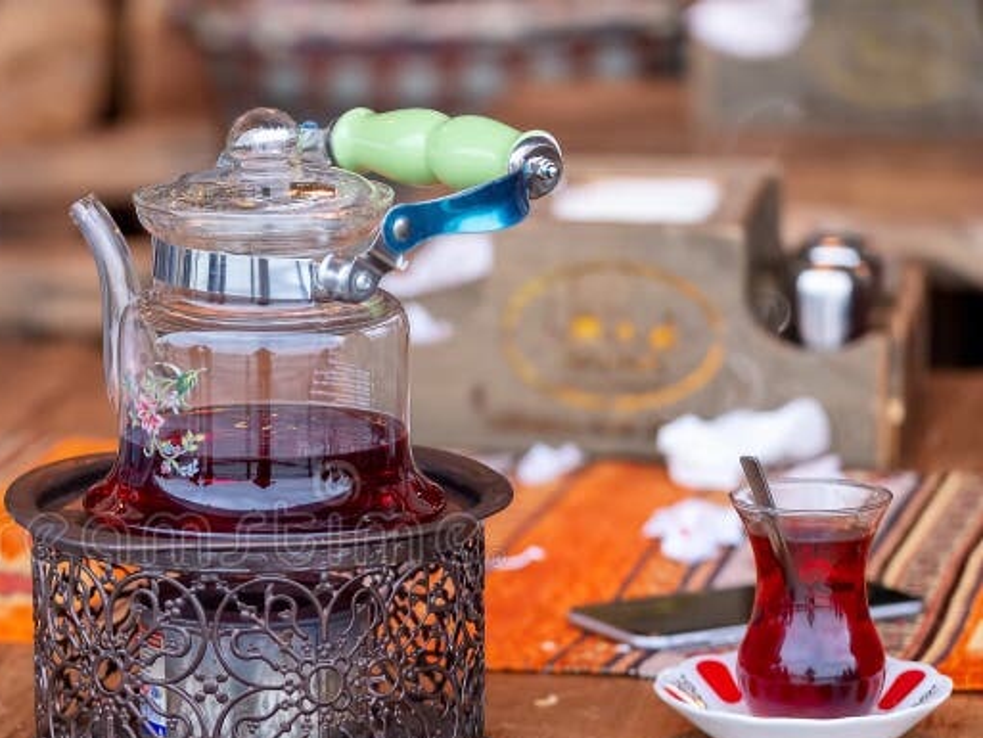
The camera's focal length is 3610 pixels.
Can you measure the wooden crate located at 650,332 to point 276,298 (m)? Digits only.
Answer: 0.61
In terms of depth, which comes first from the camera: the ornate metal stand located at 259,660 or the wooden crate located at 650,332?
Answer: ornate metal stand
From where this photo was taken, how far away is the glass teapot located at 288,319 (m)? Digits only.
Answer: 1.28
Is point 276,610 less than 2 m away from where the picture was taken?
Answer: Yes.
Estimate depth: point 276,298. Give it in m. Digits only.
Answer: 1.27
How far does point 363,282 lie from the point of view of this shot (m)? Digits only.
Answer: 1.27
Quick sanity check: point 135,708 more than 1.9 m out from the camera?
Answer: No.
